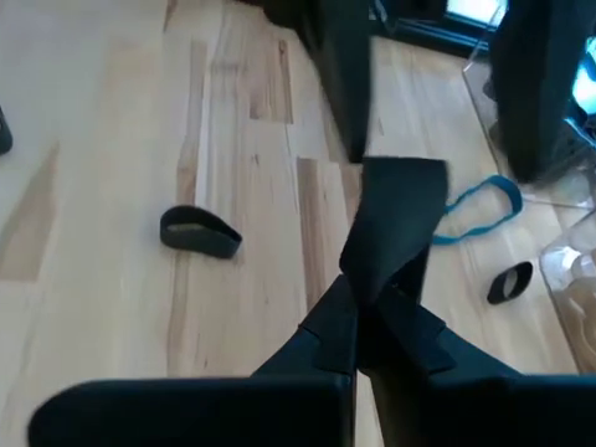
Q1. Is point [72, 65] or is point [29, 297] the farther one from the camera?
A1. Point [72, 65].

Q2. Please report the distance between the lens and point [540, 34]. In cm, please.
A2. Approx. 9.7 cm.

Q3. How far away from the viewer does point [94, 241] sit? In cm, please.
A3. Approx. 29.3 cm.

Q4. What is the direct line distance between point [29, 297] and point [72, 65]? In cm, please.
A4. Approx. 21.1 cm.

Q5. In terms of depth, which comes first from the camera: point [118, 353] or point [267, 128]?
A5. Point [118, 353].

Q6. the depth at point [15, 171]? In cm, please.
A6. Approx. 30.2 cm.

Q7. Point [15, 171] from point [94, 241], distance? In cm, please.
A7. Approx. 7.9 cm.

